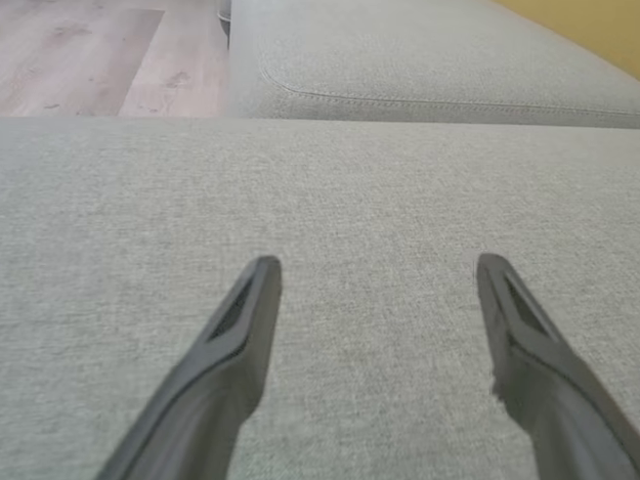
The spot at pixel <235, 255> is at a depth of 19.4 centimeters.
Between the spot at pixel <315, 329> and the spot at pixel <360, 245>, the one that lies farther from the camera is the spot at pixel <360, 245>.
As for the spot at pixel <202, 263> and the spot at pixel <22, 409>, the farther away is the spot at pixel <202, 263>.
distance from the spot at pixel <202, 263> to the spot at pixel <147, 210> is roughly 4.5 centimeters
